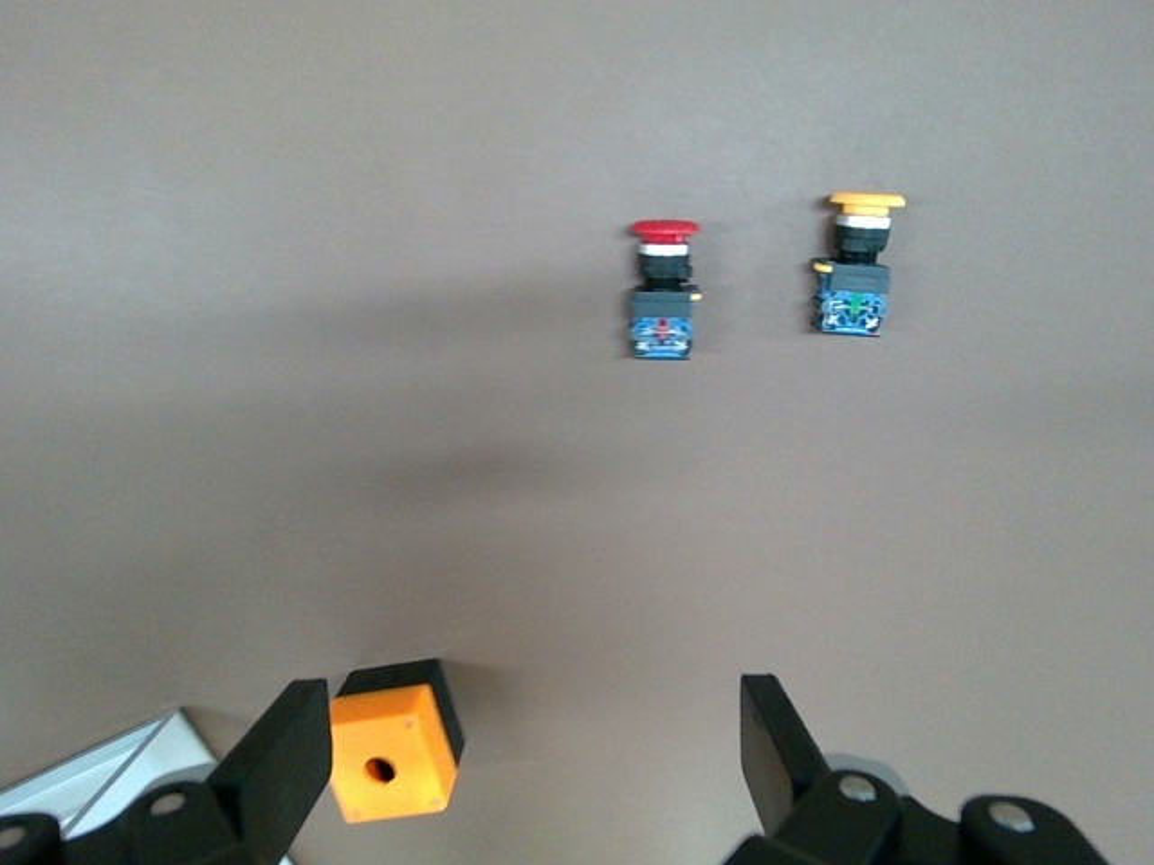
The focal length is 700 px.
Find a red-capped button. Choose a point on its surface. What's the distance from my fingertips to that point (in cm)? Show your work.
Where the fingertips would meet: at (535, 689), depth ≈ 16.4 cm
Red-capped button: at (655, 229), depth ≈ 38.4 cm
Ahead = object depth - fingertip depth = 38.4 - 16.4 = 22.0 cm
Right of the fingertips ≈ 5.2 cm
Down from the fingertips ≈ -17.3 cm
Straight-line distance = sqrt(ahead^2 + right^2 + down^2) = sqrt(22.0^2 + 5.2^2 + (-17.3)^2) = 28.5 cm
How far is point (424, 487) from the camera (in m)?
0.465
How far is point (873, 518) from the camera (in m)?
0.451
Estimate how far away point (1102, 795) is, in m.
0.500
